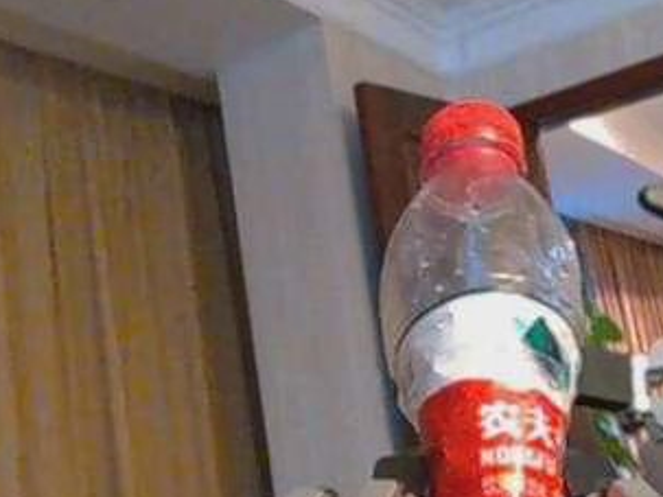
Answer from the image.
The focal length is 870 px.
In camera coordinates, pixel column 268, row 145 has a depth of 260 centimeters.
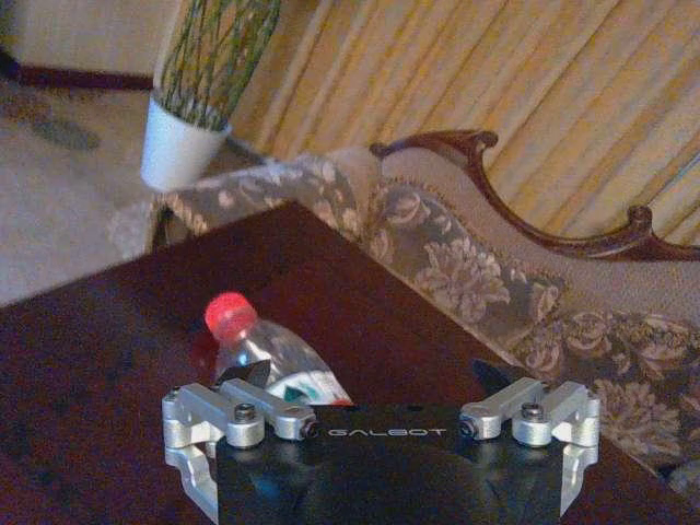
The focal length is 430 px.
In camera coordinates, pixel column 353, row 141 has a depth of 225 centimeters.
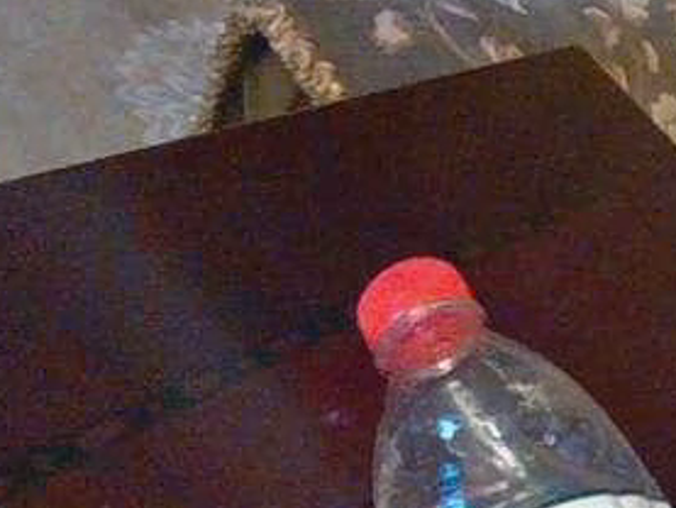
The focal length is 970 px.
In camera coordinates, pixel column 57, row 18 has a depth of 166 centimeters.
